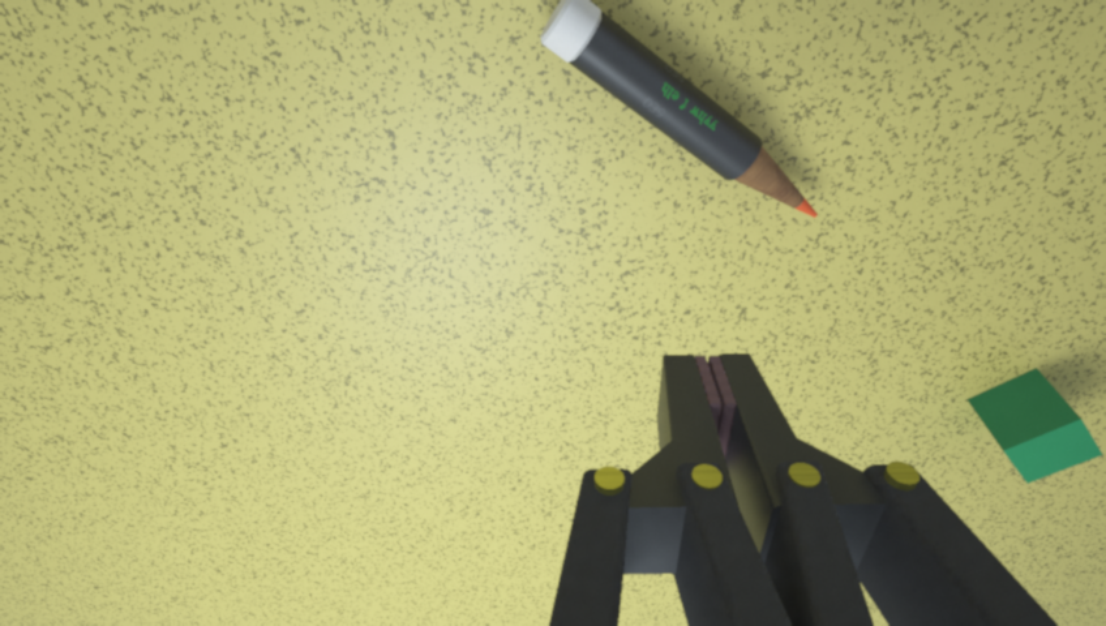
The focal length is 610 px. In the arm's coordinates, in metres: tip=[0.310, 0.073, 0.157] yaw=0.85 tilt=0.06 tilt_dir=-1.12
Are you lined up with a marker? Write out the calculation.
Marker: pixel (665, 99)
Going straight down, the gripper lands at: (654, 192)
Offset right in the image ≈ -0.002 m
Offset up in the image ≈ 0.036 m
Image right, in the arm's axes = (cos(yaw), sin(yaw)) = (cos(0.85), sin(0.85)) = (0.660, 0.751)
Image up, in the arm's axes = (-sin(yaw), cos(yaw)) = (-0.751, 0.660)
Move = offset right * image right + offset up * image up = -0.002 * (0.660, 0.751) + 0.036 * (-0.751, 0.660) = (-0.028, 0.022) m
New position = tip + move = (0.310, 0.073) + (-0.028, 0.022) = (0.282, 0.095) m
Length of the move = sqrt((-0.028)^2 + 0.022^2) = 0.036 m
Lined up (within 0.02 m)? 0.036 >= 0.02, so no
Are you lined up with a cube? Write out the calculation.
Cube: pixel (1034, 425)
Going straight down, the gripper lands at: (654, 192)
Offset right in the image ≈ 0.147 m
Offset up in the image ≈ -0.087 m
Image right, in the arm's axes = (cos(yaw), sin(yaw)) = (cos(0.85), sin(0.85)) = (0.660, 0.751)
Image up, in the arm's axes = (-sin(yaw), cos(yaw)) = (-0.751, 0.660)
Move = offset right * image right + offset up * image up = 0.147 * (0.660, 0.751) + (-0.087) * (-0.751, 0.660) = (0.162, 0.053) m
New position = tip + move = (0.310, 0.073) + (0.162, 0.053) = (0.472, 0.126) m
Length of the move = sqrt(0.162^2 + 0.053^2) = 0.170 m
Lined up (within 0.02 m)? 0.170 >= 0.02, so no
